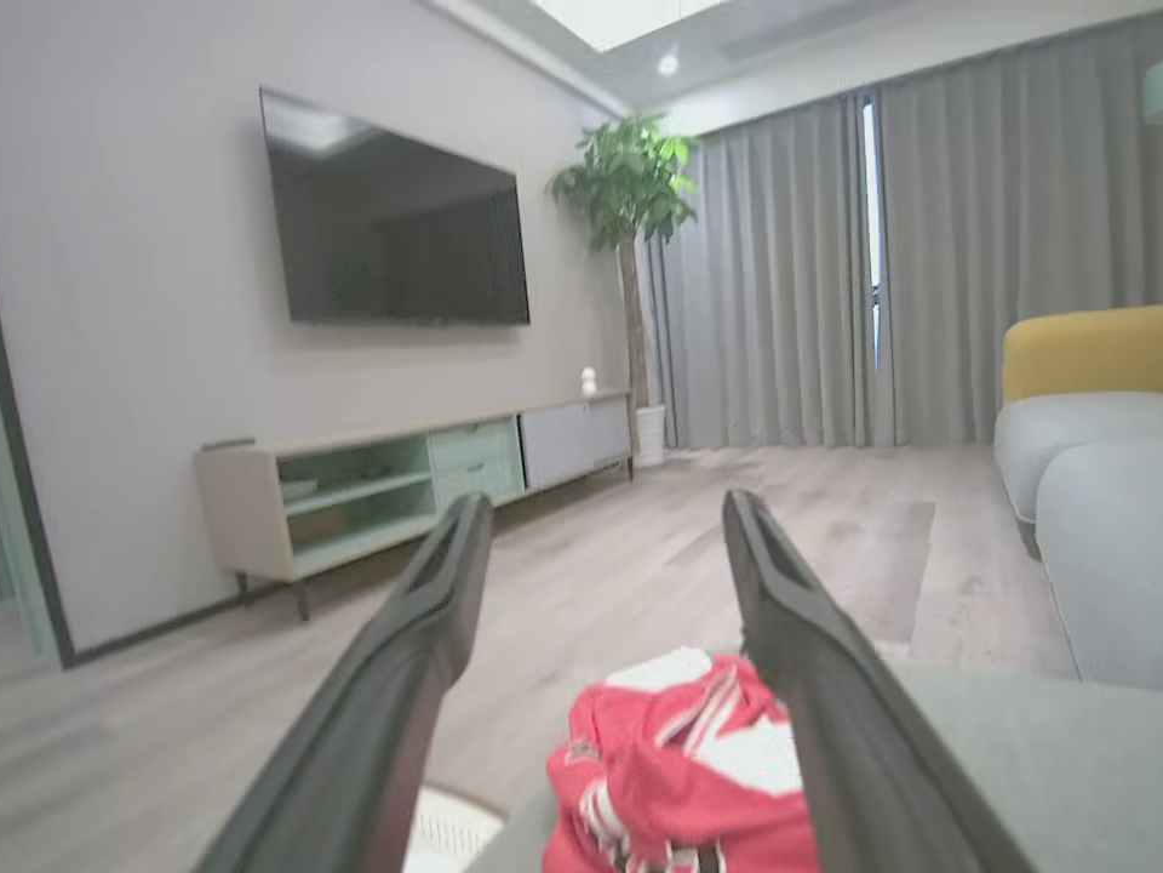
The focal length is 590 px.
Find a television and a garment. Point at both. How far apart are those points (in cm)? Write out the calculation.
Television: at (395, 214), depth ≈ 221.3 cm
Garment: at (676, 780), depth ≈ 31.0 cm
Gap in the image plane ≈ 137.5 cm
Depth gap = 221.3 − 31.0 = 190.3 cm
Total distance = √(gap in the image plane² + depth gap²) = √(137.5² + 190.3²) = 234.8 cm
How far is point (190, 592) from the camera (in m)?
1.761
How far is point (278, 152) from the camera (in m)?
1.836
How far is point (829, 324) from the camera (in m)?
3.645
